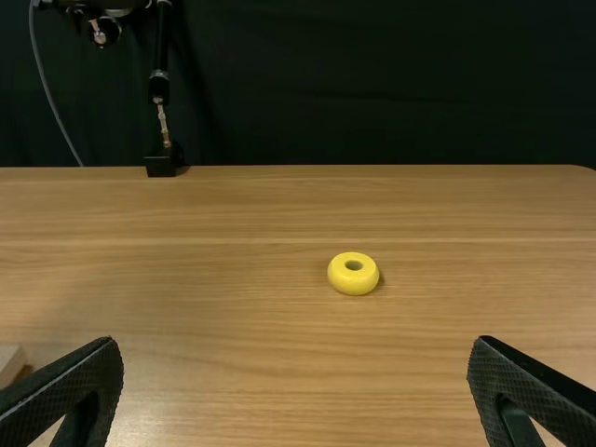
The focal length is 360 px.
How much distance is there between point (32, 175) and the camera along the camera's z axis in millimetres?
605

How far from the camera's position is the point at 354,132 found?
0.67 m

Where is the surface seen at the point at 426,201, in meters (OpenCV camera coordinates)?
(0.186, -0.033, 0.498)

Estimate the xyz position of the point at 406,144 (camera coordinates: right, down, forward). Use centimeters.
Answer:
(21.4, -15.1, 67.7)

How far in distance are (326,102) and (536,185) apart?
0.36 m

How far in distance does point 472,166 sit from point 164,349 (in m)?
0.55

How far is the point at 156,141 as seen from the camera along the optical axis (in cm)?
67.9

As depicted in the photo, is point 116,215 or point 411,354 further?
point 116,215

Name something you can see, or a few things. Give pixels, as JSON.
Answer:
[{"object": "yellow ring", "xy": [354, 274]}]

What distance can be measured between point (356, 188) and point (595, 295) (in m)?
0.30

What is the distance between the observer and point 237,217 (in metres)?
0.47

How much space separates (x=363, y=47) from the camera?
23.89 inches

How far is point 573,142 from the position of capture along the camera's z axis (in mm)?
654

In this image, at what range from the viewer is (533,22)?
0.57 metres

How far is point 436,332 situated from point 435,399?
6.3 cm

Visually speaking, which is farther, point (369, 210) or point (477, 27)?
point (477, 27)

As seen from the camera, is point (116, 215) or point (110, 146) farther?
point (110, 146)

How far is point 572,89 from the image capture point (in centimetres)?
61.3
